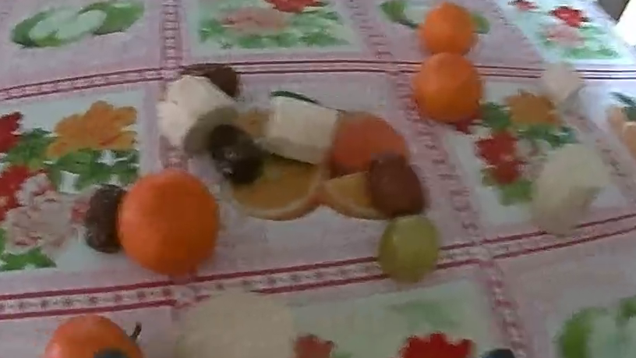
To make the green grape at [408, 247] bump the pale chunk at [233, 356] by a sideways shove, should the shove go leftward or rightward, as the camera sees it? Leftward
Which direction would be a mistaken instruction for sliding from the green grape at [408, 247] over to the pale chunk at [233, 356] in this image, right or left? Right
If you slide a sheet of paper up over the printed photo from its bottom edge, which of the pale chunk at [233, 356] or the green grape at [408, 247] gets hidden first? The pale chunk
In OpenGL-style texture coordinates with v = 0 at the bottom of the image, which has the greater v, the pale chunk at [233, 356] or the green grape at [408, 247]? The green grape
